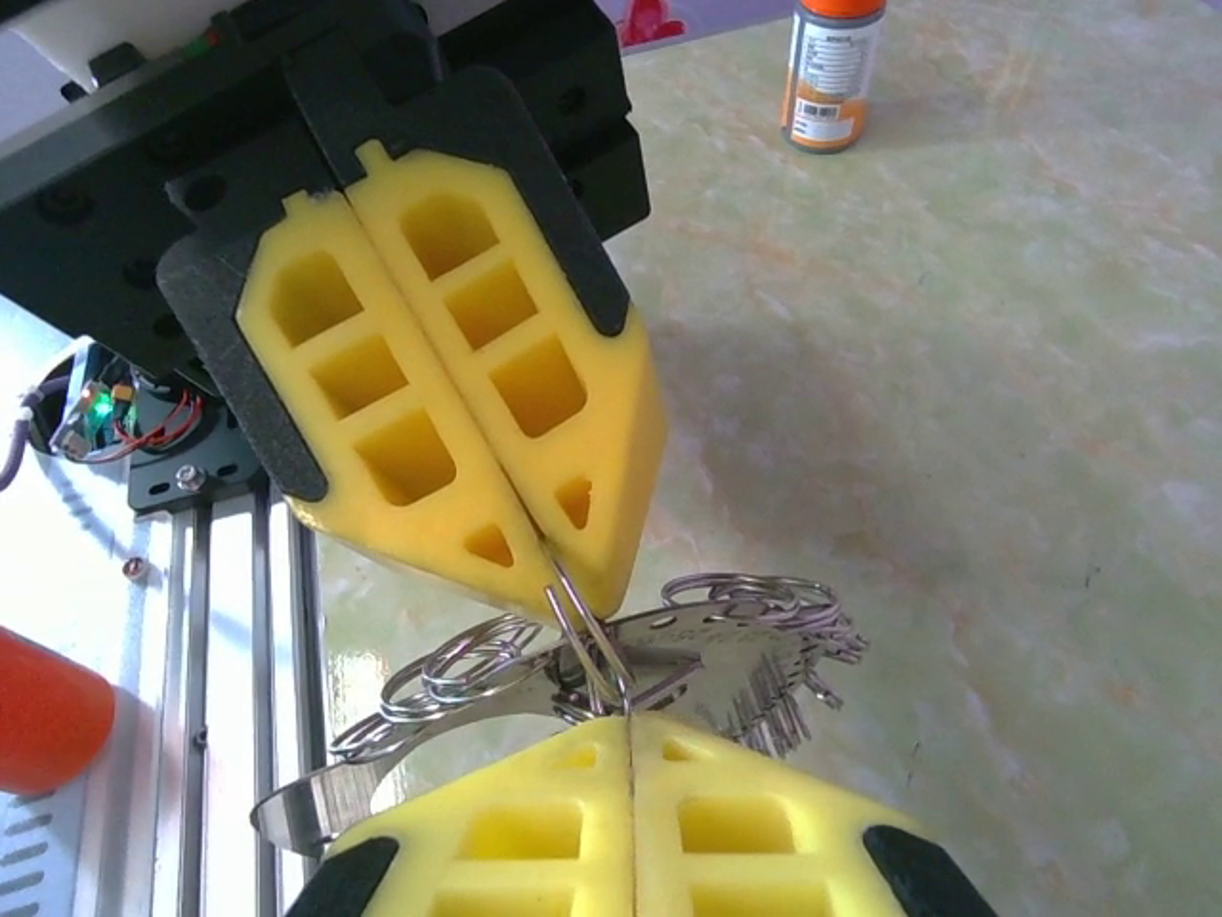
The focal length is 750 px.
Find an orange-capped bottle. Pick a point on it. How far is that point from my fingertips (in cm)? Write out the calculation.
Where the fingertips would meet: pixel (630, 751), depth ≈ 9.3 cm
Orange-capped bottle: pixel (833, 46), depth ≈ 43.9 cm
Forward = object depth − fingertip depth = 43.9 − 9.3 = 34.6 cm
Right of the fingertips ≈ 12.8 cm
Down from the fingertips ≈ -28.2 cm
Straight-line distance = √(forward² + right² + down²) = √(34.6² + 12.8² + (-28.2)²) = 46.4 cm
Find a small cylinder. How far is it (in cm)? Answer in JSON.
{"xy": [58, 707], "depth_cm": 28.9}
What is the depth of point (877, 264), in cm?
43.9
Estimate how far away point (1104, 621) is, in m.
0.311
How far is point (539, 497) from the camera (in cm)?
9.6
